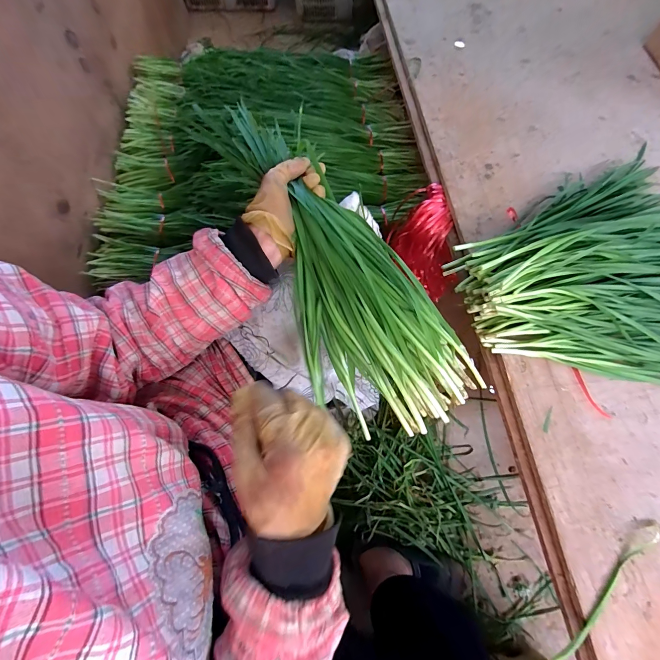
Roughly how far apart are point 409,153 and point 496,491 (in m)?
0.79

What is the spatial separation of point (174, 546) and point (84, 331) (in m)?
0.18

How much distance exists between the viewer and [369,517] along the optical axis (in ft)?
2.11

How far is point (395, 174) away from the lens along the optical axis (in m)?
0.74

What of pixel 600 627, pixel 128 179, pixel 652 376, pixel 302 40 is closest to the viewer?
pixel 600 627

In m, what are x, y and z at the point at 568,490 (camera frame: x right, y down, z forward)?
(0.267, 0.179, 0.362)

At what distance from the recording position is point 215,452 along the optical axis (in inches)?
13.11

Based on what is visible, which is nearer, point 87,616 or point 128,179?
point 87,616

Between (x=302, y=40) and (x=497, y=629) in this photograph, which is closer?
(x=497, y=629)

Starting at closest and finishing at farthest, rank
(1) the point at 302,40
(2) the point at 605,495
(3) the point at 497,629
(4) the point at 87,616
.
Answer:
(4) the point at 87,616
(2) the point at 605,495
(3) the point at 497,629
(1) the point at 302,40

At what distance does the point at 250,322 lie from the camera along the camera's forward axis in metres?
0.40

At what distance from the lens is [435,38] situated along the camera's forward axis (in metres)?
0.67

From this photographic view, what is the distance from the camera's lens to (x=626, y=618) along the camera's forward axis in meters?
0.32

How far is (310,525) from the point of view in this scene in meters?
0.21

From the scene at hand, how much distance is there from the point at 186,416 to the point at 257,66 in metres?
0.89

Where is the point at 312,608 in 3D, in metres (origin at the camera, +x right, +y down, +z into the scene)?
(-0.011, 0.179, 0.207)

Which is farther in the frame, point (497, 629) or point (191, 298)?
point (497, 629)

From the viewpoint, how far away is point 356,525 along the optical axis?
2.142 feet

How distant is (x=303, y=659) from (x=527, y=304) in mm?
392

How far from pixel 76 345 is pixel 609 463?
55.6cm

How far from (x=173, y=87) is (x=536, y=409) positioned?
3.697 feet

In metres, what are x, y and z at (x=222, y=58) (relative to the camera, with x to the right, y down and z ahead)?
(-0.269, -0.680, 0.811)

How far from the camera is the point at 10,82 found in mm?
558
